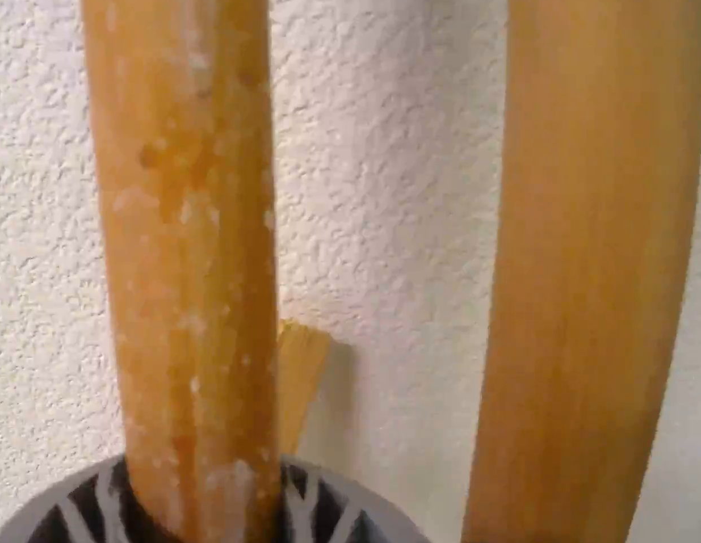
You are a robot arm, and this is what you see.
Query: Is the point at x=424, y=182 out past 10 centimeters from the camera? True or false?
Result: true
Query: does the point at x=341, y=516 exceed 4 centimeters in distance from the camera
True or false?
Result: true
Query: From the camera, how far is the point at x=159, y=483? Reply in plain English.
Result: About 8.2 centimeters from the camera.
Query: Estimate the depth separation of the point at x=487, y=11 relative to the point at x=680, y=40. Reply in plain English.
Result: By about 6.8 centimeters.
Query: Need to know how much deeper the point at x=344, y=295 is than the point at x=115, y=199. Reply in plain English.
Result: Estimated 10.5 centimeters.
